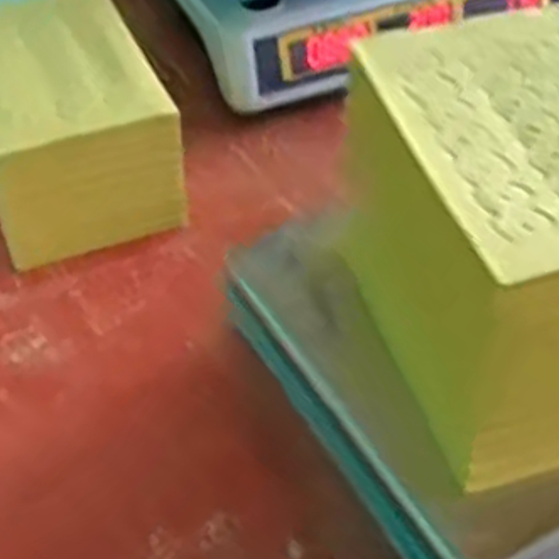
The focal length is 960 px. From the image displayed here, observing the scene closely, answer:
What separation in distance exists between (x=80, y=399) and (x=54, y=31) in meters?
0.25

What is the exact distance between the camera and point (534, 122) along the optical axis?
15.68 inches

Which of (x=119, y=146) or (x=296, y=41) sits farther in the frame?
(x=296, y=41)

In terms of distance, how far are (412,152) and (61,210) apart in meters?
0.30

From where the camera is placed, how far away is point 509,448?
395mm

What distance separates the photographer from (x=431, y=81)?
1.363 ft

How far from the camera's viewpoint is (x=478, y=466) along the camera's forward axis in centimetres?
40.3

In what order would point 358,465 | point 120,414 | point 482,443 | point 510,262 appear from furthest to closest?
point 120,414, point 358,465, point 482,443, point 510,262

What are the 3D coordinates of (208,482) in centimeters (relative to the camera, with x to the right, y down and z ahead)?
(-3.9, 11.1, 52.7)

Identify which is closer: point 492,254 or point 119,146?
point 492,254

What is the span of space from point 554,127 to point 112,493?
0.982 feet

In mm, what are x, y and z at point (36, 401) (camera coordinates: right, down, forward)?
(-142, 71, 570)

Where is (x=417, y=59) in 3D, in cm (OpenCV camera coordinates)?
(6.0, -9.5, 42.6)

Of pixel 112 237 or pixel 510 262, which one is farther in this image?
pixel 112 237

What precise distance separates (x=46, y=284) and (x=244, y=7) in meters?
0.23

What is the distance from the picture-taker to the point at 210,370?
0.57 meters

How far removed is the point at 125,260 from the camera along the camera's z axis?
25.48 inches

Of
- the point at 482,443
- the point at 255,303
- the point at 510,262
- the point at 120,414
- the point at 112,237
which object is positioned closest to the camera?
the point at 510,262

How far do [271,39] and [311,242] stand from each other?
24.3cm

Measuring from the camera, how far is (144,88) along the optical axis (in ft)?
2.00

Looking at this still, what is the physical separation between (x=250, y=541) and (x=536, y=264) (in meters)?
0.25

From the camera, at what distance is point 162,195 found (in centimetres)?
64.6

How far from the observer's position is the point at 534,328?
13.77 inches
